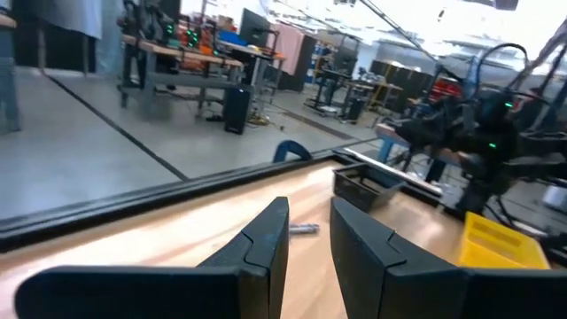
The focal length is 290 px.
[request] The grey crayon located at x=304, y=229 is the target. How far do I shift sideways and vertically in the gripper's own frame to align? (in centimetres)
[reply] 1.9 to the right and 20.3 down
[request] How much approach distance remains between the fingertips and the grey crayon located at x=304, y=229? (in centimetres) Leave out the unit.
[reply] 29.7
